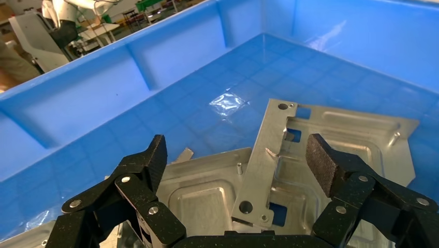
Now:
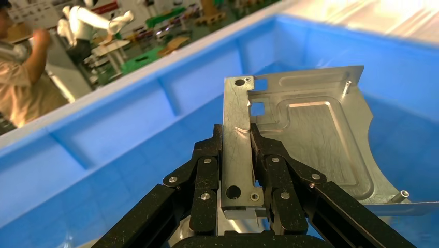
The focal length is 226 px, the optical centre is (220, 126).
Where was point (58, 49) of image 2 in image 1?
[42, 32]
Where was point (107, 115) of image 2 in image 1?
[68, 87]
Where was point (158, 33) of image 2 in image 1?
[150, 16]
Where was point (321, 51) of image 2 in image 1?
[311, 21]
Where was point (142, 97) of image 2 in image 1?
[109, 68]
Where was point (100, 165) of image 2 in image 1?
[63, 144]
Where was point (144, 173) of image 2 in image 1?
[112, 153]
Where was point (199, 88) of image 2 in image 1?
[176, 61]
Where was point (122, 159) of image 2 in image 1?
[89, 138]
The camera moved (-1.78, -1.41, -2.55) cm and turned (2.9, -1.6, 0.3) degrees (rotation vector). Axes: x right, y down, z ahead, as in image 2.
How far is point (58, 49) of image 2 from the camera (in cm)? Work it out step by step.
Same point in image 1: (42, 32)
Lens distortion: small
Without the rotation = (42, 32) rotated by (-2.9, 1.6, -0.3) degrees = (55, 48)
Parallax in x = 55 - 58 = -3 px, too small to triangulate
Estimated depth ~ 240.0 cm
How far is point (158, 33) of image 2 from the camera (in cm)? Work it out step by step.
Same point in image 1: (150, 16)
Lens distortion: small
Without the rotation = (150, 16) rotated by (-2.9, 1.6, -0.3) degrees = (158, 31)
Parallax in y = 31 - 33 = -2 px, too small to triangulate
Estimated depth ~ 384.9 cm
